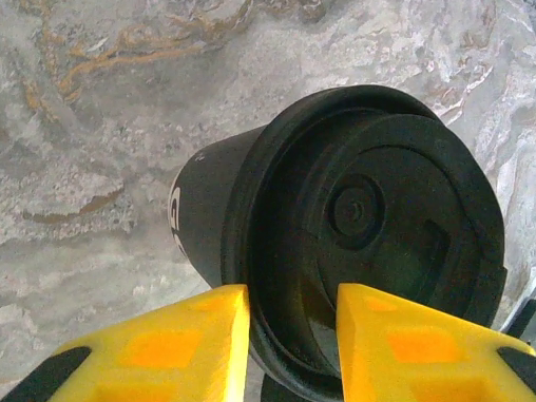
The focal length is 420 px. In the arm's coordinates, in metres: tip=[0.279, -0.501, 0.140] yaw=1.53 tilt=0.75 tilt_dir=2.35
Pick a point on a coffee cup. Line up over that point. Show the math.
Coffee cup: at (212, 216)
Spot straight below the gripper: (291, 308)
Error right in the image ≈ -0.008 m
Error up in the image ≈ 0.020 m
Image right, in the arm's axes = (cos(yaw), sin(yaw)) = (cos(1.53), sin(1.53)) = (0.041, 0.999)
Image up, in the arm's axes = (-sin(yaw), cos(yaw)) = (-0.999, 0.041)
Move = error right * image right + error up * image up = -0.008 * (0.041, 0.999) + 0.020 * (-0.999, 0.041) = (-0.020, -0.007) m
Goal = tip + move = (0.279, -0.501) + (-0.020, -0.007) = (0.259, -0.508) m
Length of the move = sqrt((-0.020)^2 + (-0.007)^2) = 0.021 m
Already lined up (within 0.02 m)? 0.021 >= 0.02, so no
